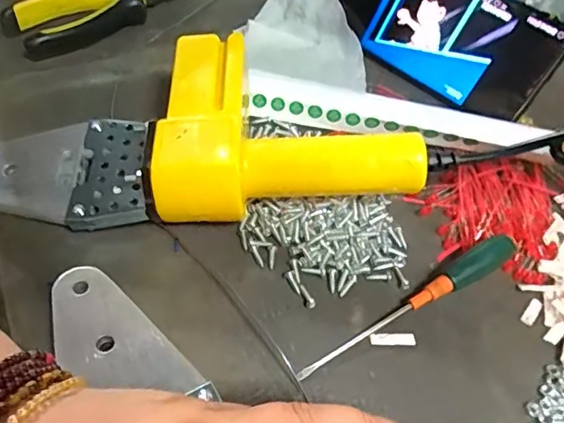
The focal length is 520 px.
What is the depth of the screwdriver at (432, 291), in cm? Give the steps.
Opposite edges: (295, 375), (515, 243)
Actual size parallel to the image plane ≈ 13.8 cm
Size in pixels = √((515 - 295)² + (375 - 243)²) = 257 px
Depth = focal length × actual size / size in pixels = 520 × 13.8 / 257 = 27.9 cm
